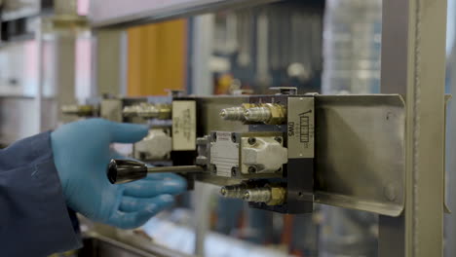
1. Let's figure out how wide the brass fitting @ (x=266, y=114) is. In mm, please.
18 millimetres
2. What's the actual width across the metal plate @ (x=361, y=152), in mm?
105 millimetres
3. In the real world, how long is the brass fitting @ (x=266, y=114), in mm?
38 millimetres
